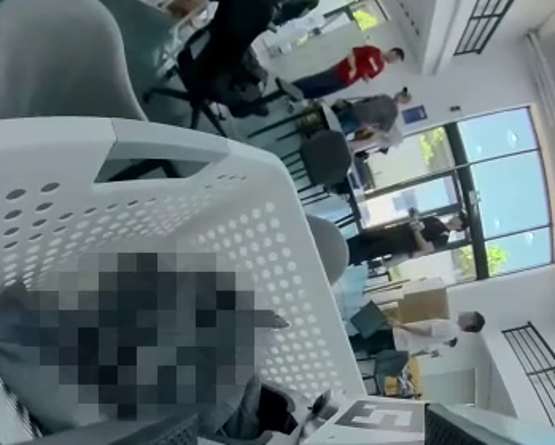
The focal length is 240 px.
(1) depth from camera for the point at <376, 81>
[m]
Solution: 4.408 m
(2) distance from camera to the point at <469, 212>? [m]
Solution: 4.045 m
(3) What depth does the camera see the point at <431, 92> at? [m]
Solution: 4.038 m
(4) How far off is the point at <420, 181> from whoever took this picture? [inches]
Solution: 174.0 in
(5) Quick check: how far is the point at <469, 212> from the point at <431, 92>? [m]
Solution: 2.468 m
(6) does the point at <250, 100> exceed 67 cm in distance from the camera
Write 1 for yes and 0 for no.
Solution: 1
